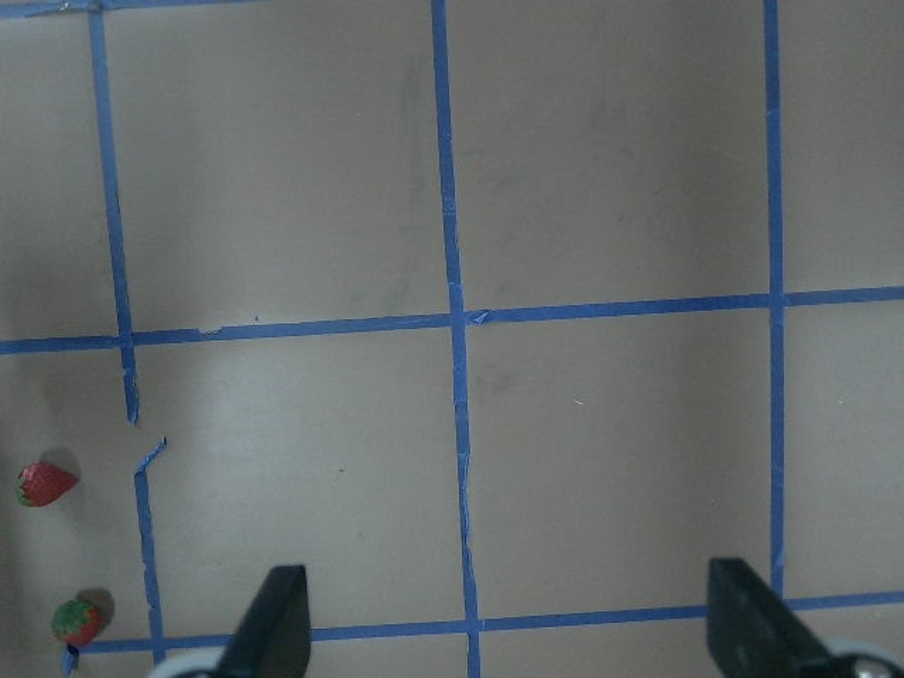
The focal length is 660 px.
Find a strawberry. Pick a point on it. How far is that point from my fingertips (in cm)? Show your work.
Where the fingertips would meet: at (504, 577), depth ≈ 16.0 cm
Strawberry: at (43, 483), depth ≈ 46.8 cm
Ahead = object depth - fingertip depth = 46.8 - 16.0 = 30.8 cm
Right of the fingertips ≈ -30.7 cm
Down from the fingertips ≈ 4.4 cm
Total distance = √(ahead² + right² + down²) = √(30.8² + (-30.7)² + 4.4²) = 43.7 cm
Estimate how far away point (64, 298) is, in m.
0.479
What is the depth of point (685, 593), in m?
0.505
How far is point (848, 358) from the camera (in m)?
0.487
